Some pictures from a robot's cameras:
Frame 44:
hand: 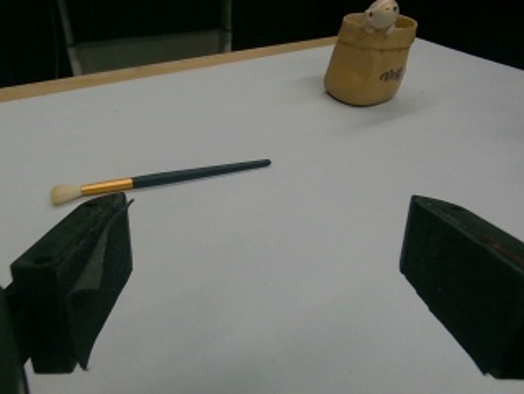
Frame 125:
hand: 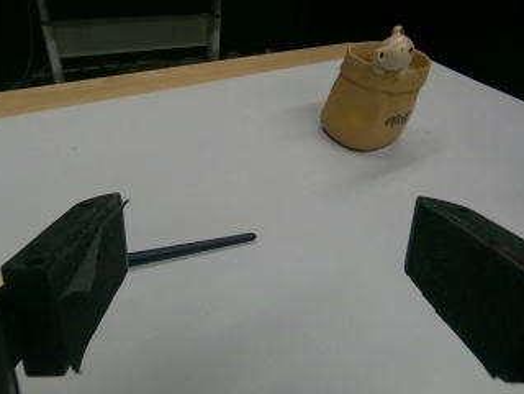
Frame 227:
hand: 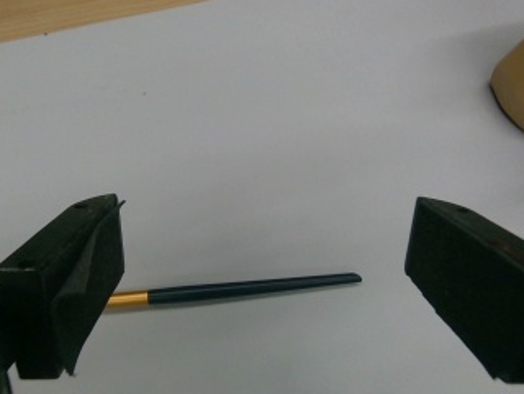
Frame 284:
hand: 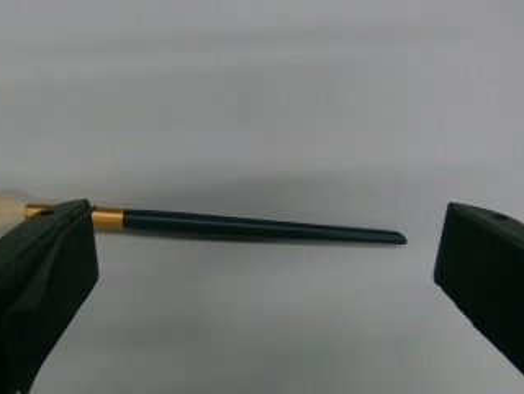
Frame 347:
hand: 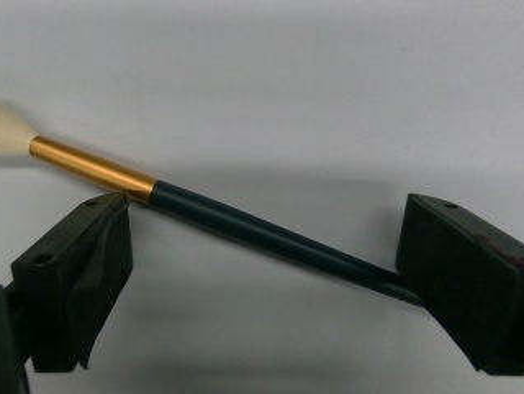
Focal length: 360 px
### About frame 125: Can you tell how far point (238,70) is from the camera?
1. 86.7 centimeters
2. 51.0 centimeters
2

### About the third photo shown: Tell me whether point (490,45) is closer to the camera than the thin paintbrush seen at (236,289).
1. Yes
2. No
2

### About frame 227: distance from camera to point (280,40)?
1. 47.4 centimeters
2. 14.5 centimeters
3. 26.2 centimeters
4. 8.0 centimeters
3

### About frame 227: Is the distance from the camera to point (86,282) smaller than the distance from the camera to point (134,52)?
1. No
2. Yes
2

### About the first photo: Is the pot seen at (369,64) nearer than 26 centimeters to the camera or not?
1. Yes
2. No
2

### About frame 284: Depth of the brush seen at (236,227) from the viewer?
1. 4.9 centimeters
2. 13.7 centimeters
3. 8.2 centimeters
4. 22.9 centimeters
2

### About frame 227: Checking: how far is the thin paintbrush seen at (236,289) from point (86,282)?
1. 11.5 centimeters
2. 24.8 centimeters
1

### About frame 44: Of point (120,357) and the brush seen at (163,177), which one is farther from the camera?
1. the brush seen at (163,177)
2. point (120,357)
1

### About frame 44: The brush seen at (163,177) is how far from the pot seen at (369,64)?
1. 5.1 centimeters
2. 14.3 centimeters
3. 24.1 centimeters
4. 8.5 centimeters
3

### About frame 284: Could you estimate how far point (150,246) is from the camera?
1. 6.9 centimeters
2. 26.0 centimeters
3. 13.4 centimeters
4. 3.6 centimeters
3

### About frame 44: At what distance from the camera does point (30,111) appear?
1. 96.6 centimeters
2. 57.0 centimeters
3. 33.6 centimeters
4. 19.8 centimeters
3

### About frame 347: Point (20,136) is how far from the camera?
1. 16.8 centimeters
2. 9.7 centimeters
2

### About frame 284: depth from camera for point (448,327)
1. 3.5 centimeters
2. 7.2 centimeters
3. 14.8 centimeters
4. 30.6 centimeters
3

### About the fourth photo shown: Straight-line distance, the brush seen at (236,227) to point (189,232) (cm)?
1.8 centimeters

